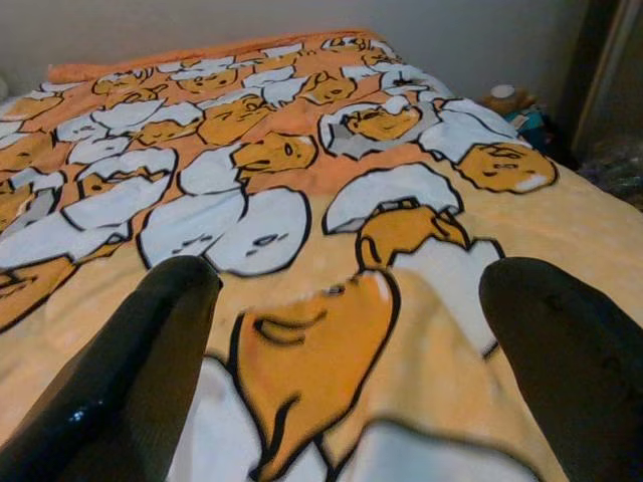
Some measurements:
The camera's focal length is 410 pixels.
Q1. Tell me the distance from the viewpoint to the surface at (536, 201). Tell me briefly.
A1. 37.6 centimetres, roughly.

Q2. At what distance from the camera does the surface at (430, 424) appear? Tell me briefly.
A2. Approximately 20.1 centimetres.

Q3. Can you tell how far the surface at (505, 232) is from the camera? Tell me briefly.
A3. About 34.1 centimetres.

